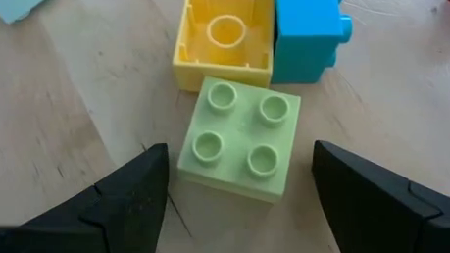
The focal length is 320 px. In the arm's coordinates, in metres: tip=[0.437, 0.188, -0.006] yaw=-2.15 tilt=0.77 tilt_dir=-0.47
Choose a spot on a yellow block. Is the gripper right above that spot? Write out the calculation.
Yellow block: pixel (224, 38)
Spot straight below the gripper: (247, 161)
Error right in the picture ≈ -0.007 m
Error up in the picture ≈ 0.041 m
Picture right, in the arm's axes = (cos(yaw), sin(yaw)) = (cos(-2.15), sin(-2.15)) = (-0.547, -0.837)
Picture up, in the arm's axes = (-sin(yaw), cos(yaw)) = (0.837, -0.547)
Move = error right × picture right + error up × picture up = -0.007 × (-0.547, -0.837) + 0.041 × (0.837, -0.547) = (0.038, -0.017) m
Target = tip + move = (0.437, 0.188) + (0.038, -0.017) = (0.475, 0.171) m
Distance to move = √(0.038² + (-0.017)²) = 0.042 m
Lined up (within 0.02 m)? 0.042 ≥ 0.02, so no
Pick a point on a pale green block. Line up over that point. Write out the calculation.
Pale green block: pixel (240, 138)
Spot straight below the gripper: (247, 161)
Error right in the picture ≈ -0.002 m
Error up in the picture ≈ 0.003 m
Picture right, in the arm's axes = (cos(yaw), sin(yaw)) = (cos(-2.15), sin(-2.15)) = (-0.547, -0.837)
Picture up, in the arm's axes = (-sin(yaw), cos(yaw)) = (0.837, -0.547)
Move = error right × picture right + error up × picture up = -0.002 × (-0.547, -0.837) + 0.003 × (0.837, -0.547) = (0.004, 0.000) m
Target = tip + move = (0.437, 0.188) + (0.004, 0.000) = (0.441, 0.188) m
Distance to move = √(0.004² + 0.000²) = 0.004 m
Already lined up (within 0.02 m)? 0.004 < 0.02, so yes
